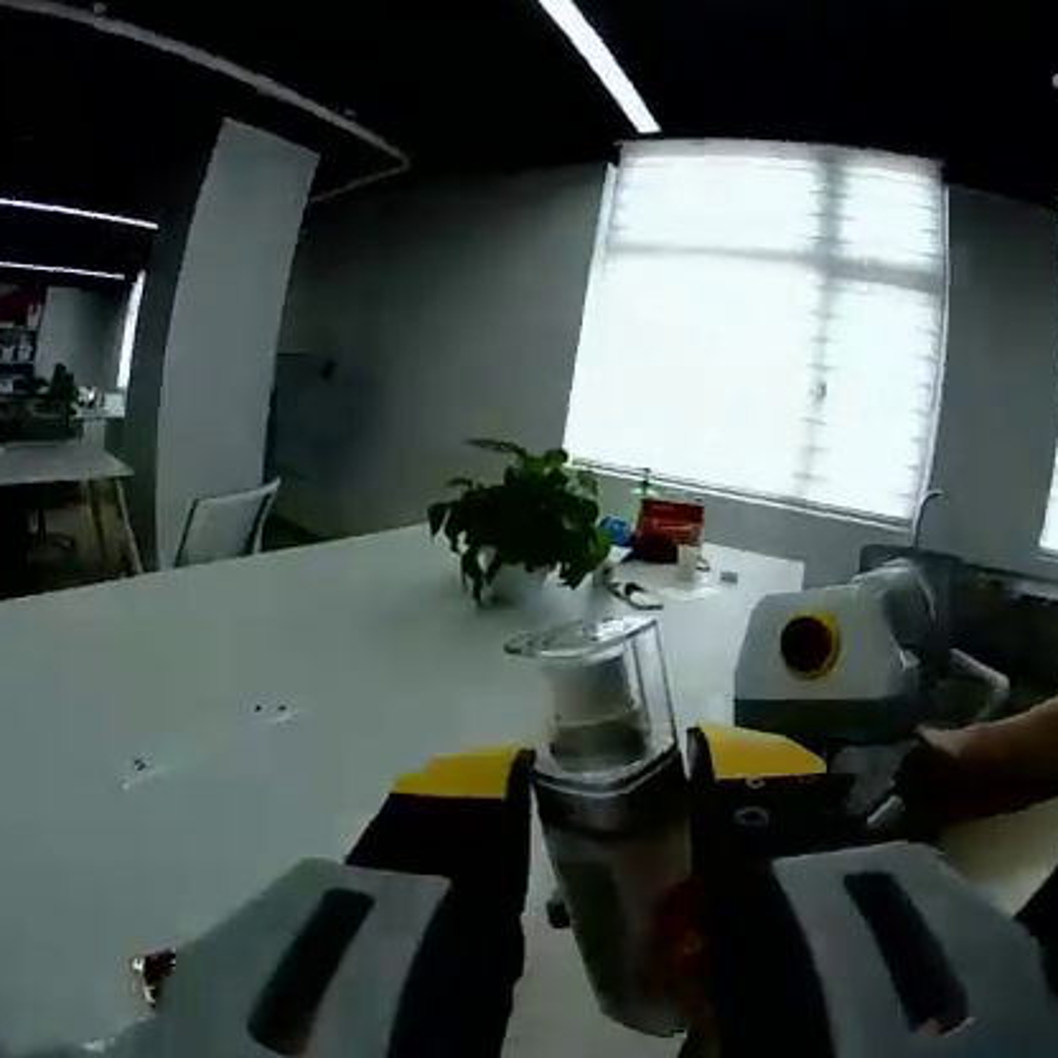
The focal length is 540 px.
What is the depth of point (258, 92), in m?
1.844
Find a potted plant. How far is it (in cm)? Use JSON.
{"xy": [522, 527], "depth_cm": 106.8}
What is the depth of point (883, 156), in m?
2.023
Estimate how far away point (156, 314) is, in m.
2.076
